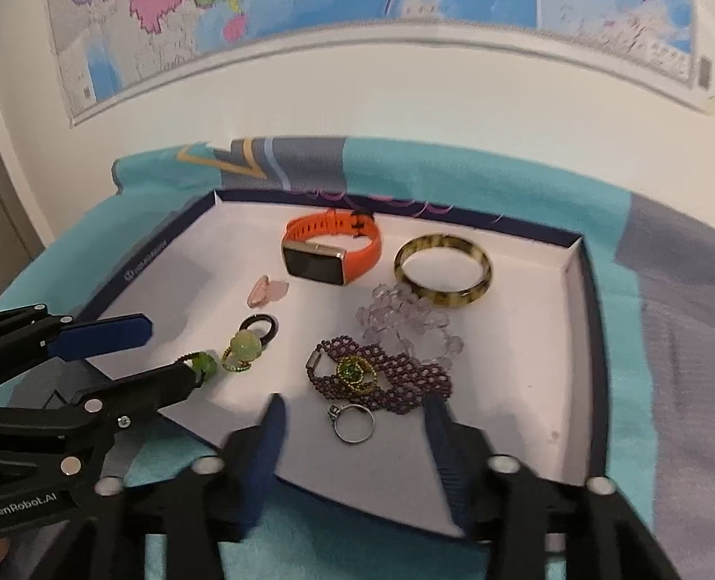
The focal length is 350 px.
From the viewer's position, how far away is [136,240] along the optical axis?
0.995 ft

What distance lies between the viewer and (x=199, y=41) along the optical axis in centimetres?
28.0

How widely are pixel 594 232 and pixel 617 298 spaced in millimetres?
79

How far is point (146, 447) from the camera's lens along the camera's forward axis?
0.465ft

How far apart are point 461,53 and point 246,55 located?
211 mm

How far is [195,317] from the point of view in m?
0.20

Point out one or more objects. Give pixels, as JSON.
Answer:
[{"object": "purple beaded bracelet", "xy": [380, 371]}, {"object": "thin silver ring", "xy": [353, 423]}]

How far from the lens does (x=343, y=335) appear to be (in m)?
0.18

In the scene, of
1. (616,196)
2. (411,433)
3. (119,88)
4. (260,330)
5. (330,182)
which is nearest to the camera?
(411,433)

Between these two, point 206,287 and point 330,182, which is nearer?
point 206,287

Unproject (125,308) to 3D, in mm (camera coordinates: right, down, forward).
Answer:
(-166, 10, 205)

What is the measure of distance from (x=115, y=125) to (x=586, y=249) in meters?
0.65

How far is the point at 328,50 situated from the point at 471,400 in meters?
0.30

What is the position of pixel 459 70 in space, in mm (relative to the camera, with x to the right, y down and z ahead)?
(81, -177, 224)

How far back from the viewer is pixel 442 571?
94mm

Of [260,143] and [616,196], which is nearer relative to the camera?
[616,196]

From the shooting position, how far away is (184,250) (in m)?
0.26

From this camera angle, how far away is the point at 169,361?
181mm
